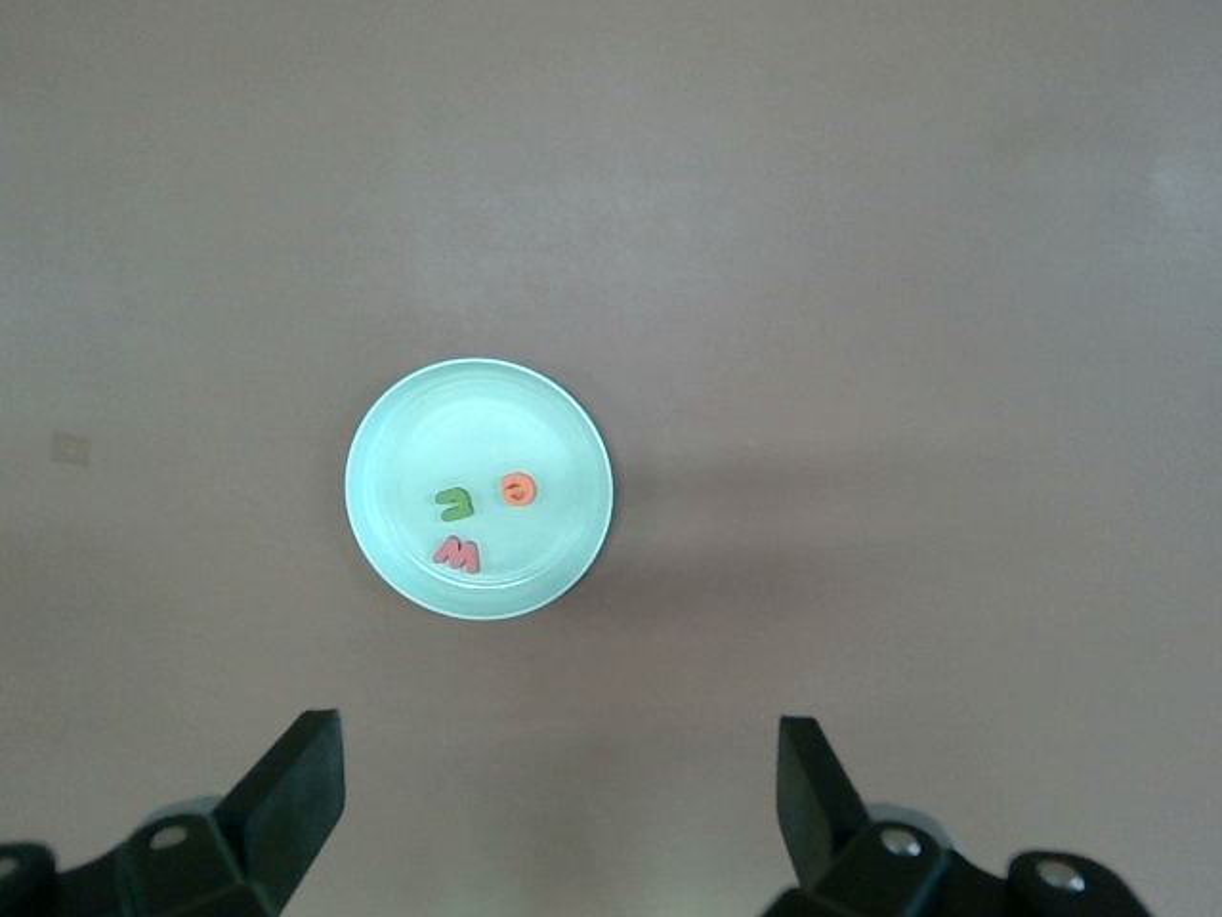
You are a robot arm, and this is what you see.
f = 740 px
the blue plate near <478, 486> width, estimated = 197 mm.
